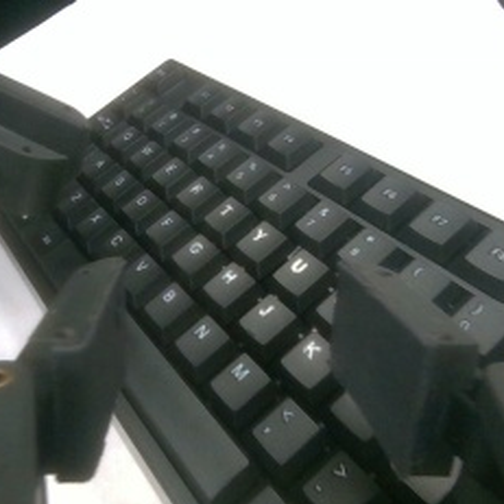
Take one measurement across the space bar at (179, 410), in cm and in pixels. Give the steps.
Actual size ≈ 1.5 cm
Endpoints: (154, 430), (196, 399)
Size in pixels = √((196 − 154)² + (430 − 399)²) = 52 px
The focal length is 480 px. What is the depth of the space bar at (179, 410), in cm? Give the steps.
Distance = focal length × actual size / size in pixels = 480 × 1.5 / 52 = 13.8 cm
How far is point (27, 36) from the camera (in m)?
0.38
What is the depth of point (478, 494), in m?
0.07
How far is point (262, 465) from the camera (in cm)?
12.6
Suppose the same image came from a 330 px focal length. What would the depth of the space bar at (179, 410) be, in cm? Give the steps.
Distance = focal length × actual size / size in pixels = 330 × 1.5 / 52 = 9.5 cm
